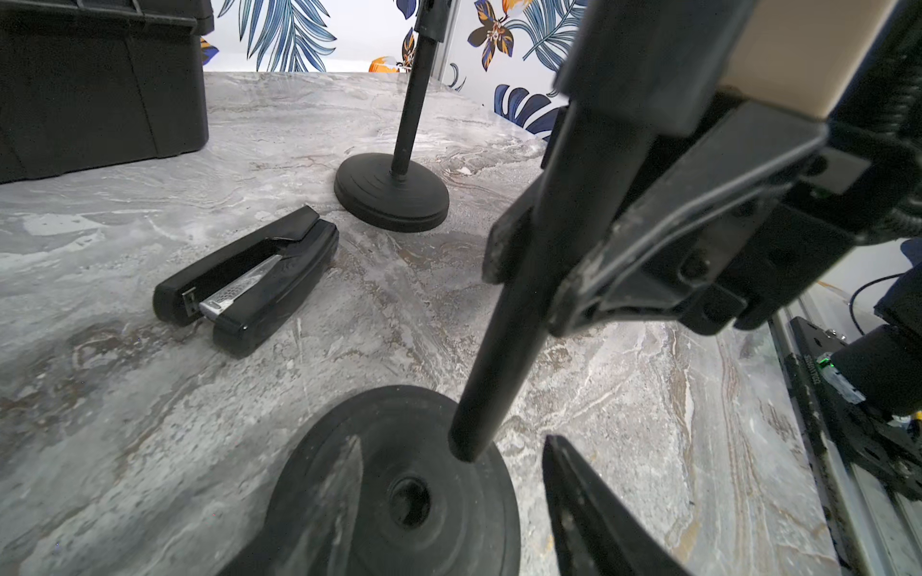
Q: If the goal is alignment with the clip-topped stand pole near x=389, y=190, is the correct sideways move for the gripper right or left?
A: left
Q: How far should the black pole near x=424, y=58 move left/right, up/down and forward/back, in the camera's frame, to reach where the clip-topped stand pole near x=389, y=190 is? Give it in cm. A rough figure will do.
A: left 4 / down 9 / forward 4
